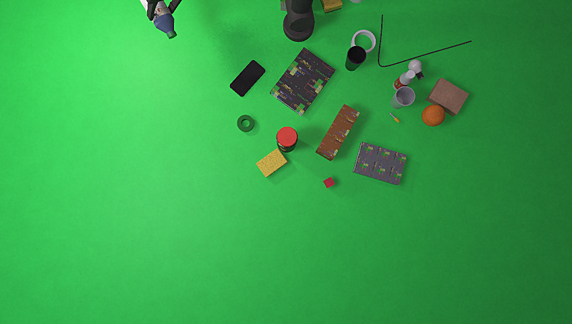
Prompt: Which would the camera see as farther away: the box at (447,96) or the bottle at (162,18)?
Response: The box.

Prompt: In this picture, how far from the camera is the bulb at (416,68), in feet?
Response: Approximately 4.1 feet.

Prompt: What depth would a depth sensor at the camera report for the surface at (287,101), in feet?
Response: Approximately 4.1 feet.

